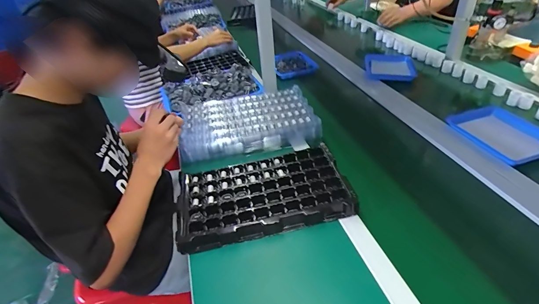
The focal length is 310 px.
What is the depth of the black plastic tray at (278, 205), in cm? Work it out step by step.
Opposite edges: (176, 234), (355, 193)
Actual span ≈ 40.0 cm
Apparent span = sqrt((355 - 176)^2 + (234 - 193)^2) = 184 px
Distance = focal length * actual span / apparent span = 310 * 40.0 / 184 = 67.4 cm
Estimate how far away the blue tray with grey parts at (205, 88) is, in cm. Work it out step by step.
Opposite edges: (162, 102), (256, 78)
Actual span ≈ 33.2 cm
Apparent span = sqrt((256 - 162)^2 + (102 - 78)^2) = 97 px
Distance = focal length * actual span / apparent span = 310 * 33.2 / 97 = 106.1 cm
